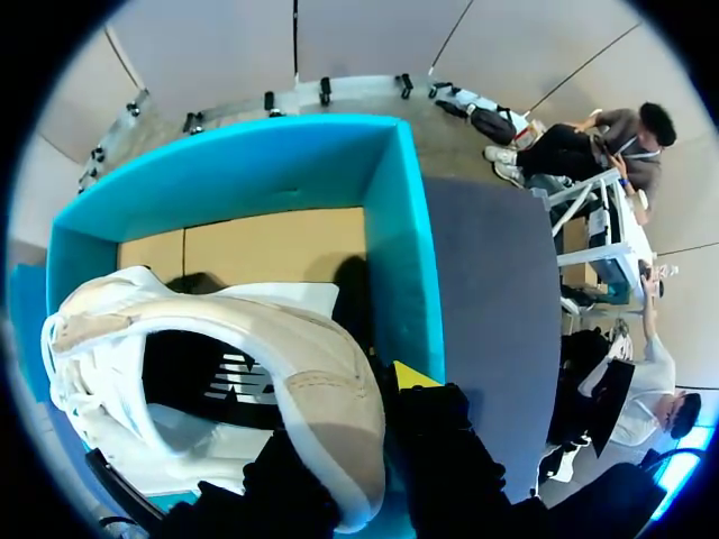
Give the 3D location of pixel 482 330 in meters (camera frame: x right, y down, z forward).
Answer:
(0.136, 0.069, 0.272)

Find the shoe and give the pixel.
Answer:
(226, 359)

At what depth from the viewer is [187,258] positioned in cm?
20.4

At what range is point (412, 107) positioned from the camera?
120.0 centimetres

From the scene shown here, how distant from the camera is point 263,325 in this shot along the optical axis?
0.073 m

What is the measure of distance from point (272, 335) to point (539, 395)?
414mm

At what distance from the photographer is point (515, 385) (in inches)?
10.78

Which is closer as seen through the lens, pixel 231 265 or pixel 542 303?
pixel 231 265

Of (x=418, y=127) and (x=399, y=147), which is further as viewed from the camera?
(x=418, y=127)

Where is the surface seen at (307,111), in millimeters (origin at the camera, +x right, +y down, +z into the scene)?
(-383, -929, 1059)

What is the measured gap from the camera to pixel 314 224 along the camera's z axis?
23.6 centimetres

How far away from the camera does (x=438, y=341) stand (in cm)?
10.9

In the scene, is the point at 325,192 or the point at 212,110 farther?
the point at 212,110

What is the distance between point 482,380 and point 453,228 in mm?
200

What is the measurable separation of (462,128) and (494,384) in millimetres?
1555

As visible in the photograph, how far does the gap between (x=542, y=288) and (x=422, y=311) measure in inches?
11.87

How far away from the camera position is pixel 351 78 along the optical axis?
1.139 m

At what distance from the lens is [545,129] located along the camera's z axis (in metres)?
1.127
